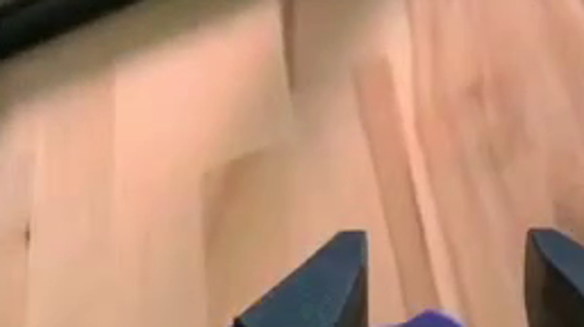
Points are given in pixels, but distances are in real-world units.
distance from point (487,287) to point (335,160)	0.079 m.
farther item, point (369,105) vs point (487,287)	Point (369,105).
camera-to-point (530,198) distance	0.241 m.
